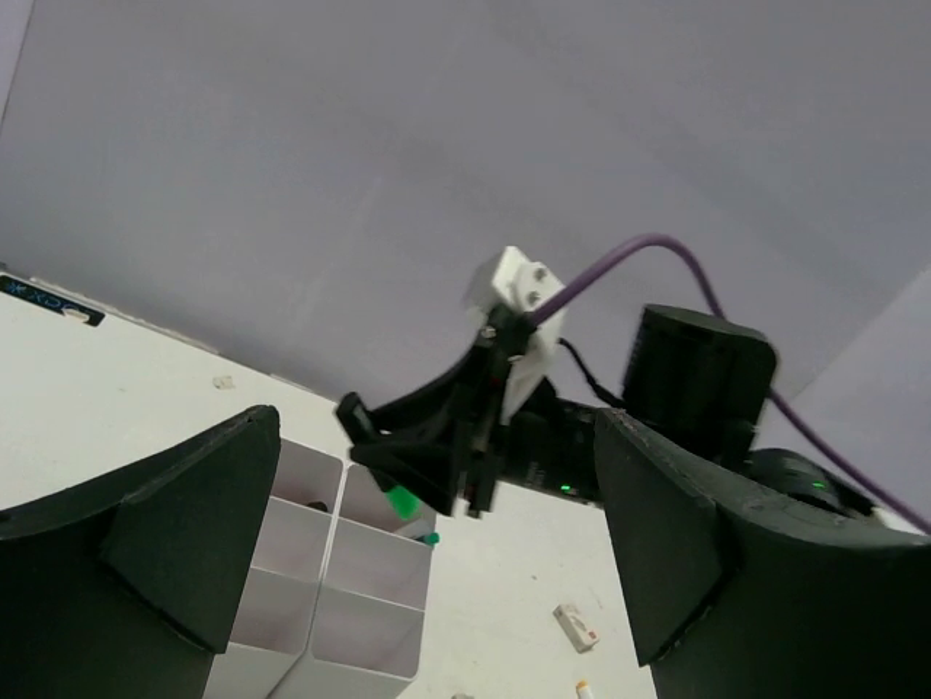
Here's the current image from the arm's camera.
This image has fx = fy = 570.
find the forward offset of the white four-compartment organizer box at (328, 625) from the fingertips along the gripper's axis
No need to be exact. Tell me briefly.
About 0.04m.
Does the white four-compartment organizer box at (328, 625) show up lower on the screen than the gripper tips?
Yes.
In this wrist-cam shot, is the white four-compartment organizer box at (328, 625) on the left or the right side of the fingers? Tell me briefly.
Left, as far as I can tell.
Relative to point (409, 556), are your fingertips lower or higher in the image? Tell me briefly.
The fingertips are higher in the image.
